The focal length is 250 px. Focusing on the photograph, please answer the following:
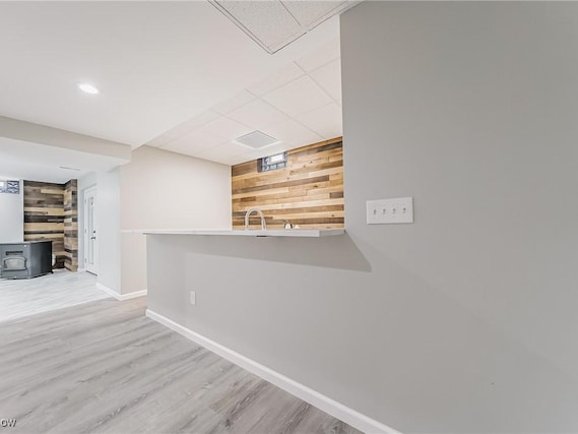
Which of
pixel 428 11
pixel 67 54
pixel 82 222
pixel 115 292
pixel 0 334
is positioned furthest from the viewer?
pixel 82 222

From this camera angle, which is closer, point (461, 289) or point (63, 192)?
point (461, 289)

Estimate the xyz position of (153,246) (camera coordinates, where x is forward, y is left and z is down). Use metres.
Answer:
(3.13, 1.68, 0.37)

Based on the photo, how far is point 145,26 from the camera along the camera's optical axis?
1.73 metres

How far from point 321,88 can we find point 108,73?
198 cm

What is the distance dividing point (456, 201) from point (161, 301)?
125 inches

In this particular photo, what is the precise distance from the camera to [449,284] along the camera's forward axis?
1.23 metres

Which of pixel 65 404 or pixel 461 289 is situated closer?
pixel 461 289

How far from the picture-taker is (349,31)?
1.58 meters

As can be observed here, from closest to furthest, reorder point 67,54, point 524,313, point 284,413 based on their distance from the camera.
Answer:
1. point 524,313
2. point 284,413
3. point 67,54

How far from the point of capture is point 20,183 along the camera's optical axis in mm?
6466

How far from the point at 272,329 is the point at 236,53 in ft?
7.11

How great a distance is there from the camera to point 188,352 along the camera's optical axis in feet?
7.81

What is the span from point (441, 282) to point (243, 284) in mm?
1431

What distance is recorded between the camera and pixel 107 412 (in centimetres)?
163

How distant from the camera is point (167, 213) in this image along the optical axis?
15.4ft

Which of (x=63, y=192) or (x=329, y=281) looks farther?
(x=63, y=192)

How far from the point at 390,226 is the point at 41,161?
5181mm

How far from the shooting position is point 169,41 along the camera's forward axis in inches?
73.3

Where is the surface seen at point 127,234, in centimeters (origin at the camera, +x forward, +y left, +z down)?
(417, 267, 29)

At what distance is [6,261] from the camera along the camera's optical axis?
556cm

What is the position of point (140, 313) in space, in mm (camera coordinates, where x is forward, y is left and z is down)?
(3415, 2011, 1307)

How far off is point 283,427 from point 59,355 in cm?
226
